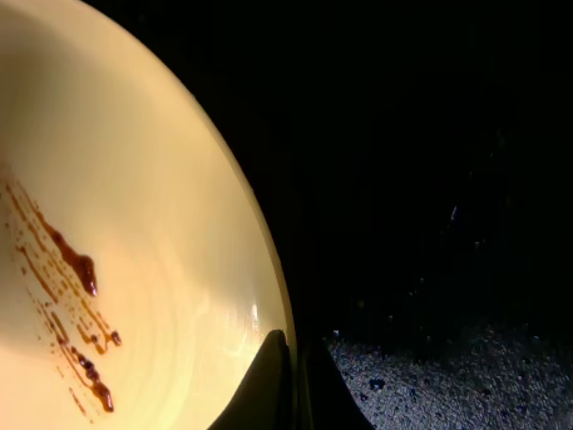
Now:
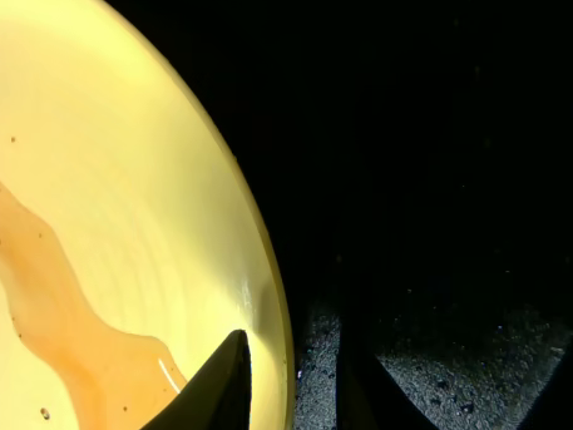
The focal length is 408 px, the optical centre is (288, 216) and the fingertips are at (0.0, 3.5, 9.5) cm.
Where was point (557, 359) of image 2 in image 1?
out of view
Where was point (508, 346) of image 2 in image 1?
[529, 397]
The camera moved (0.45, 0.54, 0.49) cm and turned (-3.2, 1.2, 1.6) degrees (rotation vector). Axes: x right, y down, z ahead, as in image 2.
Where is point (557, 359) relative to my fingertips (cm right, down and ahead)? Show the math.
Match in image 1: out of view, so can't triangulate
Estimated depth ~ 8.9 cm
Right of the camera = (x - centre x) * depth / focal length = (557 - 288) * 8.9 / 408 = 5.9 cm
Down from the camera = (y - centre y) * depth / focal length = (359 - 216) * 8.9 / 408 = 3.1 cm
From the fingertips = (right, down, depth) - fingertips = (5.9, 3.1, 8.9) - (0.0, 3.5, 9.5) = (5.9, -0.4, -0.6) cm
Between the fingers? no
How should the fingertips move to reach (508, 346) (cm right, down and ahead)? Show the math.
Match in image 1: (529, 397)
Lens distortion: small
Without the rotation = (529, 397) rotated by (3.2, -1.2, -1.6) degrees = (517, 362)
Parallax in y = 362 - 346 = 16 px
Pixels from centre = 362 - 216 = 146 px
Depth = (focal length * move down - pixels from centre * move ahead) / parallax = (408 * 0.54 - 146 * 0.49) / 16 = (220.32 - 71.54) / 16 = 148.78 / 16 = 9.3 cm
Right of the camera = (x - centre x) * depth / focal length = (508 - 288) * 9.3 / 408 = 5.0 cm
Down from the camera = (y - centre y) * depth / focal length = (346 - 216) * 9.3 / 408 = 3.0 cm
From the fingertips = (right, down, depth) - fingertips = (5.0, 3.0, 9.3) - (0.0, 3.5, 9.5) = (5.0, -0.5, -0.2) cm
Between the fingers? no
